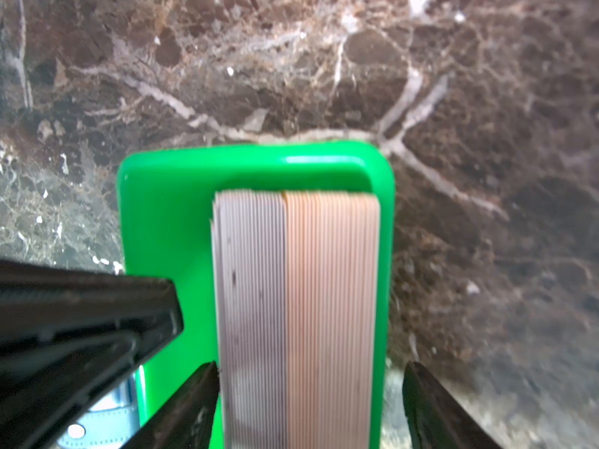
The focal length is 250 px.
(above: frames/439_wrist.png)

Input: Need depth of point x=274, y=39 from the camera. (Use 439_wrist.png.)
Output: 4 inches
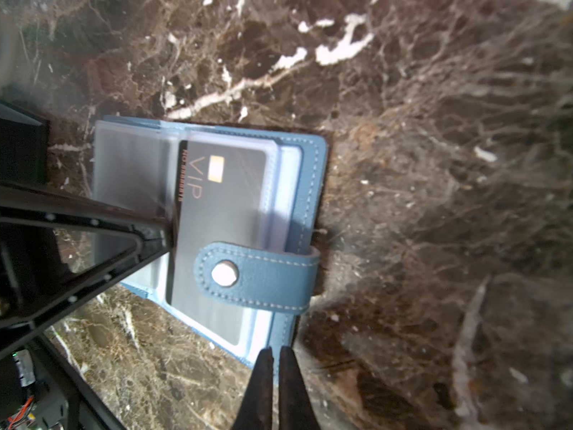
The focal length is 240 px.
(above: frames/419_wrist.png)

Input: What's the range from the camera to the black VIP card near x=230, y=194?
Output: 4 inches
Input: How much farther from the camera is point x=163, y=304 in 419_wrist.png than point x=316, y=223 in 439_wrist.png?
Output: 3 inches
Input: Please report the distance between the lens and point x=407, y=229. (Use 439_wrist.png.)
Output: 4 inches
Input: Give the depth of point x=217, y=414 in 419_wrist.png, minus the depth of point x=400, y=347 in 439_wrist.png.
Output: 1 inch
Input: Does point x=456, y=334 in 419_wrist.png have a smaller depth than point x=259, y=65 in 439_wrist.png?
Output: yes
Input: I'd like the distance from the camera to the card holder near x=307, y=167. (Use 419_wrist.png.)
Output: 4 inches
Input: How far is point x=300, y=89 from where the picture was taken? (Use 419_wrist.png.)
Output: 4 inches
